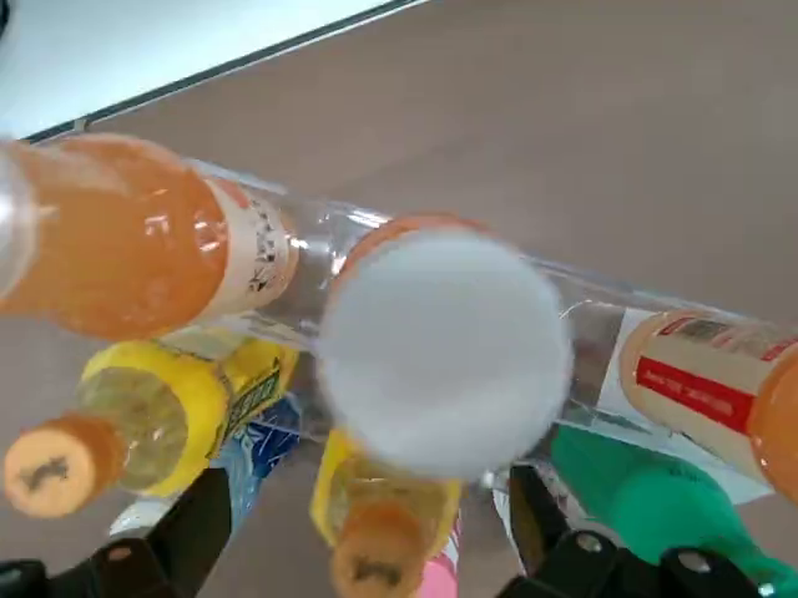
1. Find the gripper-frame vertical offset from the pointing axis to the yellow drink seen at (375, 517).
down by 0.9 inches
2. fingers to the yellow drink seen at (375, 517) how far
1.0 inches
